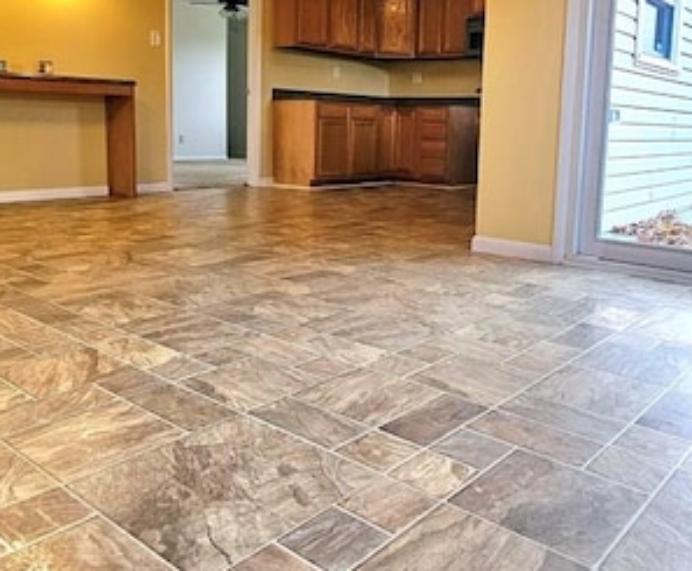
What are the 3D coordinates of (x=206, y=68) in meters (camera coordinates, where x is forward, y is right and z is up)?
(10.76, -2.38, 3.72)

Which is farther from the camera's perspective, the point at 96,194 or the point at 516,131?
the point at 96,194

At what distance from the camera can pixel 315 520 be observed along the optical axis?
3.87 ft

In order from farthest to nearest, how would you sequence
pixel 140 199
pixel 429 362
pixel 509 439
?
pixel 140 199, pixel 429 362, pixel 509 439

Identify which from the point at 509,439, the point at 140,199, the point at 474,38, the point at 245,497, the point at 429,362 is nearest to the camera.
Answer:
the point at 245,497

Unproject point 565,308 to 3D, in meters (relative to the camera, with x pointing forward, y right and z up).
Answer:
(2.52, 0.80, -0.07)

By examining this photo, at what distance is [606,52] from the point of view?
3.09 meters

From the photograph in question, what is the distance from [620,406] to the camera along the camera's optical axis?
1682 mm

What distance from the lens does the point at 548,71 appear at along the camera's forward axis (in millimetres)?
3179

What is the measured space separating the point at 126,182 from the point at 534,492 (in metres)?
4.97

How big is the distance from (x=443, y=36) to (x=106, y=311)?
6.19 m

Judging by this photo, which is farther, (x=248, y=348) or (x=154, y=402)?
(x=248, y=348)

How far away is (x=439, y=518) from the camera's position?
3.94 feet

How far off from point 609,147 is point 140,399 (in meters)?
2.57

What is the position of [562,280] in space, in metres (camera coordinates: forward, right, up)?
(2.97, 0.94, 0.04)

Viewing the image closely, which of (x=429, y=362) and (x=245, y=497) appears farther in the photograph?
(x=429, y=362)

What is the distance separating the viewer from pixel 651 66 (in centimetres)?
354

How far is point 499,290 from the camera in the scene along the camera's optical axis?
2.76 m

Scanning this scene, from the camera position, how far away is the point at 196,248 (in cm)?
348

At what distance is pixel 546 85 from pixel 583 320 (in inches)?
54.3

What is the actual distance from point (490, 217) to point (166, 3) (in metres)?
3.85

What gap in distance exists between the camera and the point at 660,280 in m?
3.01

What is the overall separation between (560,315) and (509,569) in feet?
4.84
